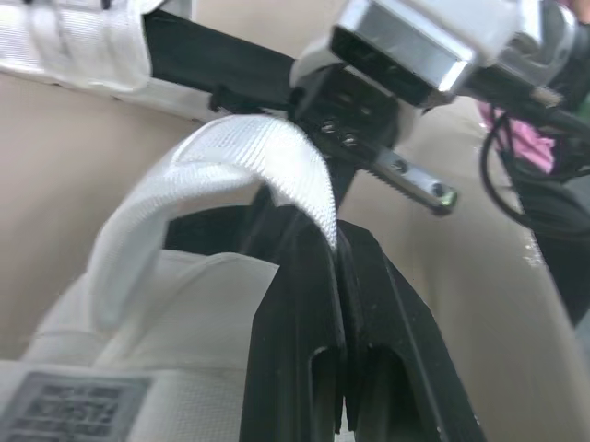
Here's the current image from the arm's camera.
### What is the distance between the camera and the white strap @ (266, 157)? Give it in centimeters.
7.0 centimeters

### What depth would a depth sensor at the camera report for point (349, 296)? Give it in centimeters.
6.4 centimeters

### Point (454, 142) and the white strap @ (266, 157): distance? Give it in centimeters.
31.2 centimeters

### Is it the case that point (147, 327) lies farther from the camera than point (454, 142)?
no

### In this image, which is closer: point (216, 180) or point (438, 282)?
point (216, 180)

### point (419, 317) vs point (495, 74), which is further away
point (495, 74)

